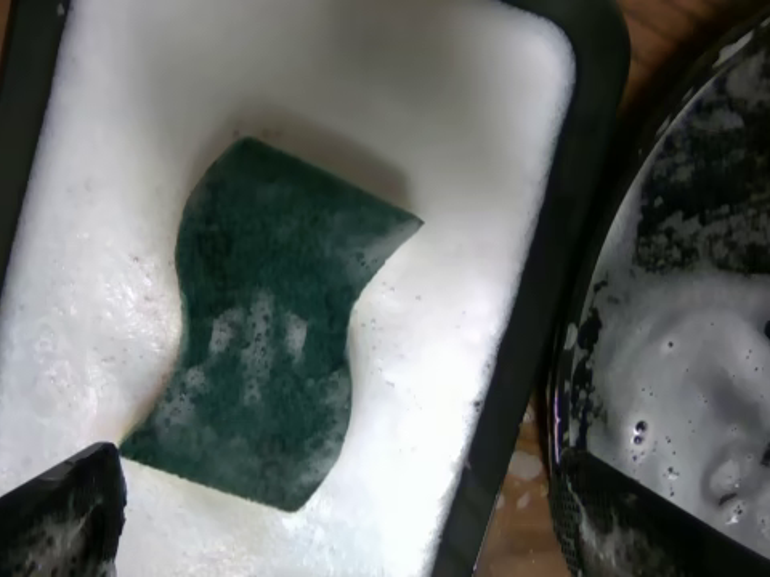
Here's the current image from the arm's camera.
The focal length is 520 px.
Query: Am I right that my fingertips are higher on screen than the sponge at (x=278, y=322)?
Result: no
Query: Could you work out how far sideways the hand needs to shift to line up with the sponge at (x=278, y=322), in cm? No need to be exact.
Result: left by 2 centimetres
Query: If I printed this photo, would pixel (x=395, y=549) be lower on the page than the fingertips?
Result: yes
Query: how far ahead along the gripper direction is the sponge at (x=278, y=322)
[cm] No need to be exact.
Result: approx. 8 centimetres
